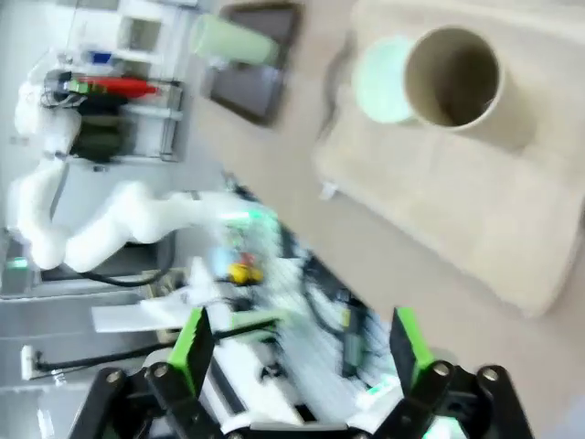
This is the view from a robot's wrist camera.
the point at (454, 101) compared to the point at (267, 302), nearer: the point at (454, 101)
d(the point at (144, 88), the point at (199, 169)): 1.37 meters
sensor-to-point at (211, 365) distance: 1.33 meters
